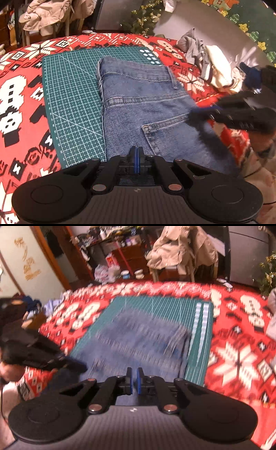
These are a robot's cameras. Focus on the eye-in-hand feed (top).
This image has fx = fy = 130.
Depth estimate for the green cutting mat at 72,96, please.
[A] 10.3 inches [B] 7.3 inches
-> [B] 7.3 inches
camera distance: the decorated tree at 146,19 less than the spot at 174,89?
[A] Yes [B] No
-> [B] No
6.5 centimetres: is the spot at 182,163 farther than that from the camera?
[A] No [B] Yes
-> [B] Yes
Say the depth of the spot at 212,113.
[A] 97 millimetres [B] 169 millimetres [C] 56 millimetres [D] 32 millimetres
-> [B] 169 millimetres
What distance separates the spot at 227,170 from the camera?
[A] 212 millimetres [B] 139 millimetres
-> [A] 212 millimetres
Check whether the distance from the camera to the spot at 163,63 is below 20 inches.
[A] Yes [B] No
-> [A] Yes
